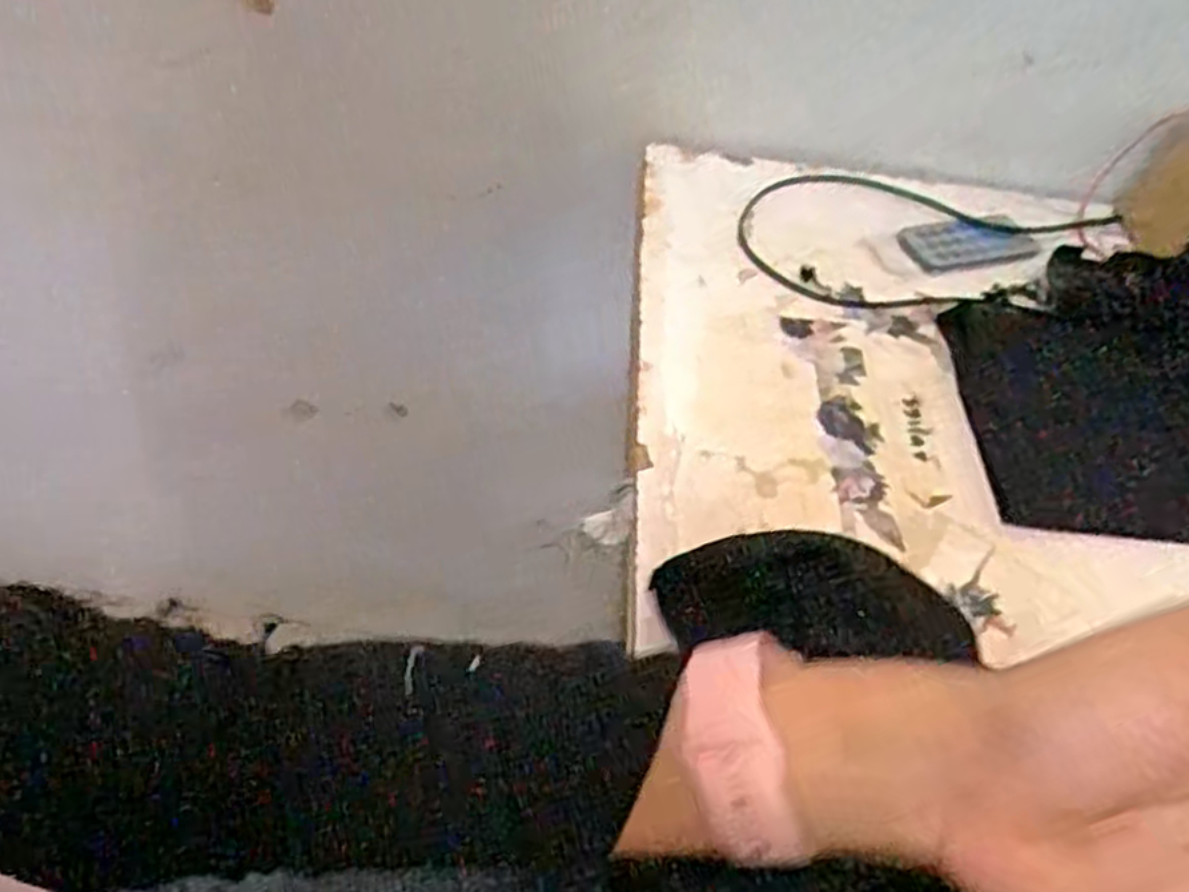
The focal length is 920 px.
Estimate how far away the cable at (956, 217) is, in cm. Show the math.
Edge pixels: (736, 241), (1119, 217)
Real span: about 23.7 cm
Span in the image = sqrt((1119 - 736)^2 + (241 - 217)^2) = 384 px
Depth = focal length * real span / span in the image = 920 * 23.7 / 384 = 56.8 cm
